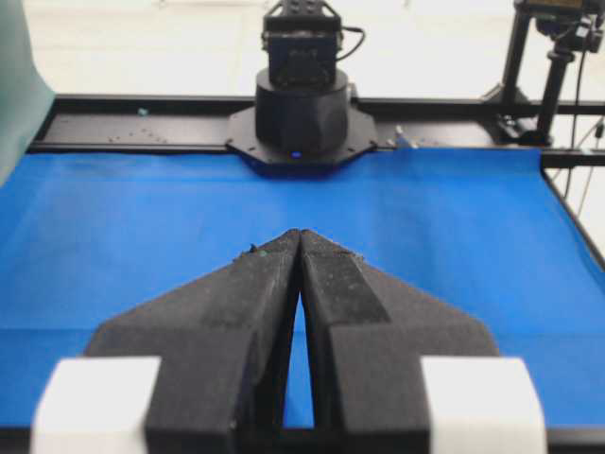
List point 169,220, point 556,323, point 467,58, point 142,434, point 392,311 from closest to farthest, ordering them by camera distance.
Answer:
point 142,434 < point 392,311 < point 556,323 < point 169,220 < point 467,58

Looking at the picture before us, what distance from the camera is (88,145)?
2.590 feet

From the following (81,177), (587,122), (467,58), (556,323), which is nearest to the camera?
(556,323)

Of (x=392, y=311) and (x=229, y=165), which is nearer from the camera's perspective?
(x=392, y=311)

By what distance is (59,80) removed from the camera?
2.749 metres

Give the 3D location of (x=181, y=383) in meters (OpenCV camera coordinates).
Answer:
(-0.014, 0.021, 0.077)

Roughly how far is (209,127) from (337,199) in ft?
0.865

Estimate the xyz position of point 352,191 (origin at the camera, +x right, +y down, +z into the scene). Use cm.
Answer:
(7.2, -3.7, 72.0)

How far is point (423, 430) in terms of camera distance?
0.072 m

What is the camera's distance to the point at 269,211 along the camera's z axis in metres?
0.687

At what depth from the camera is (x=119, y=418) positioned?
7.1 centimetres

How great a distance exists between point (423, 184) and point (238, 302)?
65.4cm

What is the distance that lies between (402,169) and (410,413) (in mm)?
700

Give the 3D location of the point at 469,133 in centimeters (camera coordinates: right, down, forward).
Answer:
(25.3, -12.7, 85.9)

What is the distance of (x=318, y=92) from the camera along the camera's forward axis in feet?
2.398

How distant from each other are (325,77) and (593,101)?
0.449 m

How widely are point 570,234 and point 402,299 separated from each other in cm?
61.6

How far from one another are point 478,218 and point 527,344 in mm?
195

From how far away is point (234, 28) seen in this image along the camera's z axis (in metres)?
3.445

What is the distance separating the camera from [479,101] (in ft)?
2.980

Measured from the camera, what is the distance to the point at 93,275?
0.590m

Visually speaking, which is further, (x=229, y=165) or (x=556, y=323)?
(x=229, y=165)

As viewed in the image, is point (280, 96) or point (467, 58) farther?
point (467, 58)
